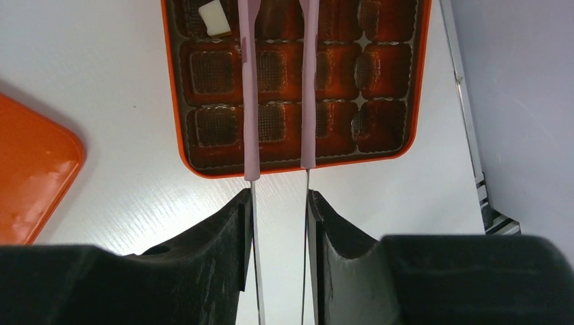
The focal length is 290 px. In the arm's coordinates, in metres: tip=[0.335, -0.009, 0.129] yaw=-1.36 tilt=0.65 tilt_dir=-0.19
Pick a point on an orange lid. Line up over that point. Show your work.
Orange lid: at (40, 147)
Where the gripper would land: (257, 160)
Gap right in the image: about -0.154 m
Gap up in the image: about 0.011 m
Image right, in the arm's axes = (cos(yaw), sin(yaw)) = (cos(-1.36), sin(-1.36)) = (0.209, -0.978)
Image up, in the arm's axes = (-sin(yaw), cos(yaw)) = (0.978, 0.209)
Move = gap right * image right + gap up * image up = -0.154 * (0.209, -0.978) + 0.011 * (0.978, 0.209) = (-0.021, 0.153) m
Target = tip + move = (0.335, -0.009) + (-0.021, 0.153) = (0.314, 0.144) m
Length of the move = sqrt((-0.021)^2 + 0.153^2) = 0.154 m
Lined up to begin with (within 0.02 m)? 0.154 >= 0.02, so no
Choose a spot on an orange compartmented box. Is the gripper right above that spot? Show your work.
Orange compartmented box: at (371, 36)
Where the gripper would land: (257, 160)
Gap right in the image: about 0.096 m
Gap up in the image: about 0.089 m
Image right, in the arm's axes = (cos(yaw), sin(yaw)) = (cos(-1.36), sin(-1.36)) = (0.209, -0.978)
Image up, in the arm's axes = (-sin(yaw), cos(yaw)) = (0.978, 0.209)
Move = gap right * image right + gap up * image up = 0.096 * (0.209, -0.978) + 0.089 * (0.978, 0.209) = (0.107, -0.075) m
Target = tip + move = (0.335, -0.009) + (0.107, -0.075) = (0.442, -0.084) m
Length of the move = sqrt(0.107^2 + (-0.075)^2) = 0.131 m
Lined up (within 0.02 m)? 0.131 >= 0.02, so no
